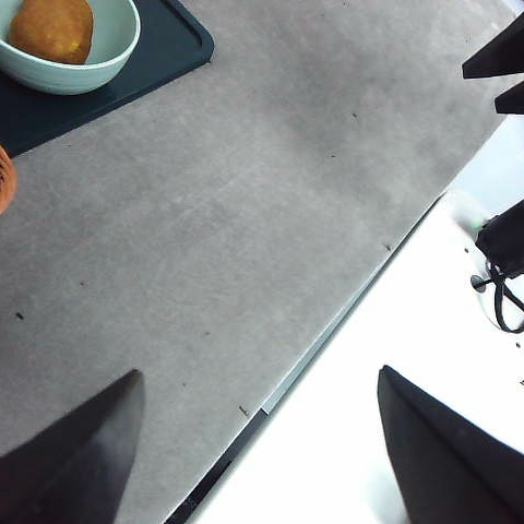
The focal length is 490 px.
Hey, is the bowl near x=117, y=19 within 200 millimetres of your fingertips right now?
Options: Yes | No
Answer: No
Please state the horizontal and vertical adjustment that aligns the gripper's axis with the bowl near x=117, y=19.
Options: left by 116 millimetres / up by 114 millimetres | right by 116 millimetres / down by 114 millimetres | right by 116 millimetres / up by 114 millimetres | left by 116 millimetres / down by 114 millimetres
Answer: left by 116 millimetres / up by 114 millimetres
